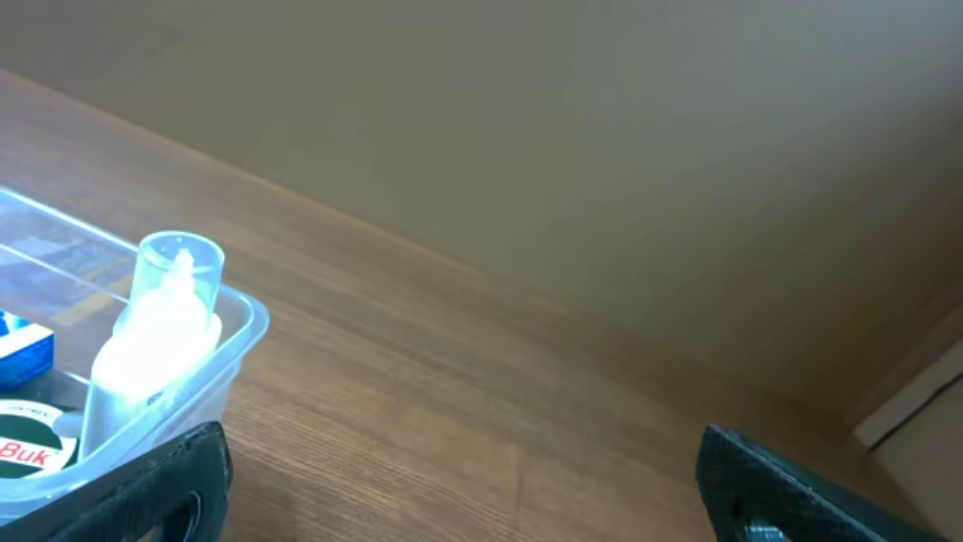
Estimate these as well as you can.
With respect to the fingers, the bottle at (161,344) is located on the left.
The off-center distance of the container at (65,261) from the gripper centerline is 9 in to the left.
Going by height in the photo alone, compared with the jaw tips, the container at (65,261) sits higher.
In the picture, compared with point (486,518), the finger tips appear higher.
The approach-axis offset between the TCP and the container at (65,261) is 7 in.
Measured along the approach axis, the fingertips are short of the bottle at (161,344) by 4 in.
